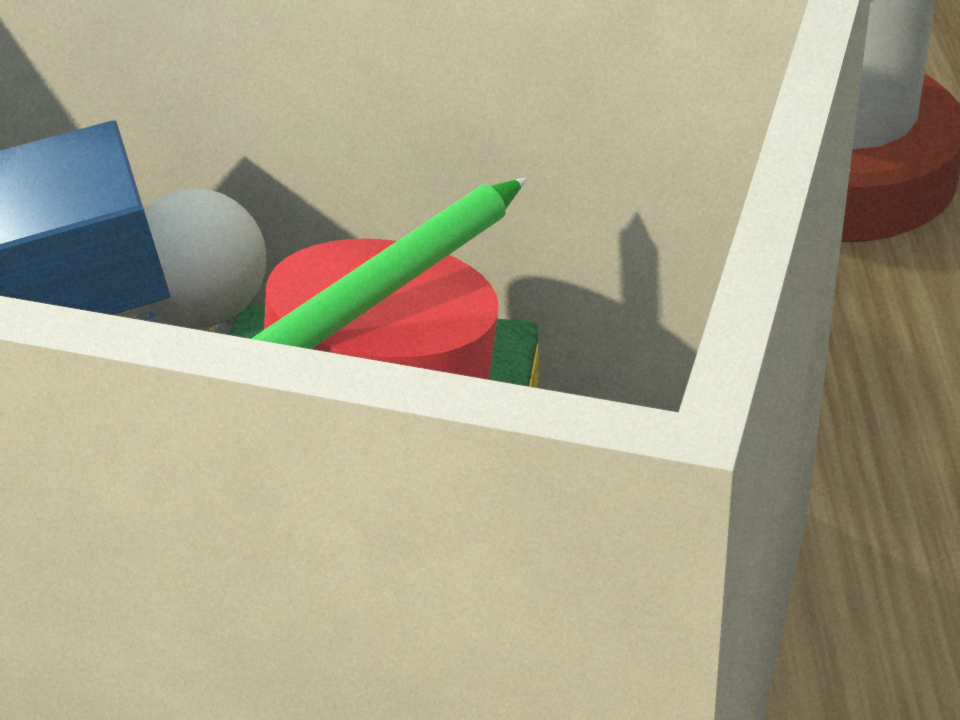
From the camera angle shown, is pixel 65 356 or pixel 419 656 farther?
pixel 419 656

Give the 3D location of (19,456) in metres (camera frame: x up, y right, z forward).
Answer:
(-0.019, -0.092, 0.315)

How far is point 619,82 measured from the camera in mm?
439

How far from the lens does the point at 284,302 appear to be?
0.402m

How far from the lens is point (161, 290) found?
0.439 m

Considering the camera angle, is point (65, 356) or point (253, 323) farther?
point (253, 323)

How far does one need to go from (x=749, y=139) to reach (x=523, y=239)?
82 mm

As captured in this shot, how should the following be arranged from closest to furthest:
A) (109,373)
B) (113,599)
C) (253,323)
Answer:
(109,373)
(113,599)
(253,323)

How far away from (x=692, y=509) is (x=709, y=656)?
0.039 metres

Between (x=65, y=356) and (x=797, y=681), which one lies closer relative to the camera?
(x=65, y=356)

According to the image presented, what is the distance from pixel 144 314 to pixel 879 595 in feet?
0.857

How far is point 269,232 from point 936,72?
1.247ft

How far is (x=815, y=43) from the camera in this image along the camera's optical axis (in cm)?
35.5

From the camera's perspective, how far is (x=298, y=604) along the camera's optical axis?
31.9cm

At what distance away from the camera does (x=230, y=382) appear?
281 millimetres

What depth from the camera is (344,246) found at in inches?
16.94

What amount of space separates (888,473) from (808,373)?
15.6cm

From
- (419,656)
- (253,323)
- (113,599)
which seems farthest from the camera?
(253,323)

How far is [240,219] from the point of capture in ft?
1.554

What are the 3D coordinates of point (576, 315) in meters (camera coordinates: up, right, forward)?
(0.014, 0.031, 0.500)

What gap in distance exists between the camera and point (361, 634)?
12.58 inches

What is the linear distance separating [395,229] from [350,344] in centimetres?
11.8

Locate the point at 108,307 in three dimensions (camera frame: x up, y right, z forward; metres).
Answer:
(0.015, -0.103, 0.436)
